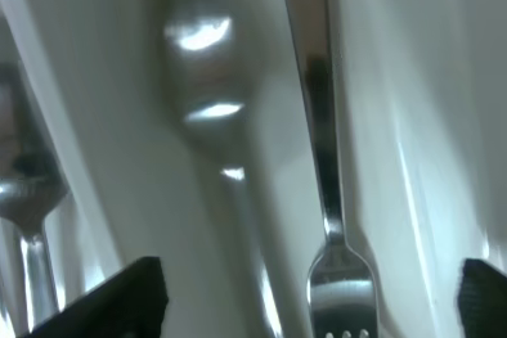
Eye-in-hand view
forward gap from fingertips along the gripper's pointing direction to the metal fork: 0.048 m
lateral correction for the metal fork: Right
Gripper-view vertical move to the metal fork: Down
